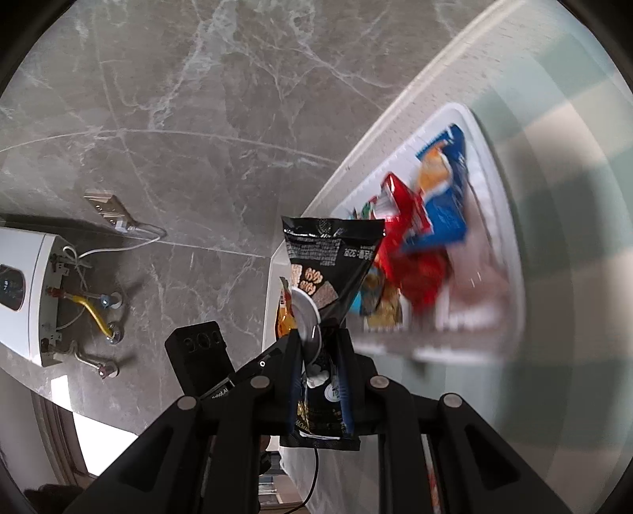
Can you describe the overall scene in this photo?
A black gripper reaches over a surface where a white container holds colourful packets, next to a green and white checked area. Grey marble-patterned tiles cover the background. A white appliance with pipes and a cable is at the left side.

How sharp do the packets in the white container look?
Somewhat blurry

What is the range offset of the red packet at (415, 269) behind the black snack bag at (332, 253)?
About 0.050m.

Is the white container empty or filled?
Filled

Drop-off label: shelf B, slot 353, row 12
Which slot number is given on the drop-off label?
Slot 353

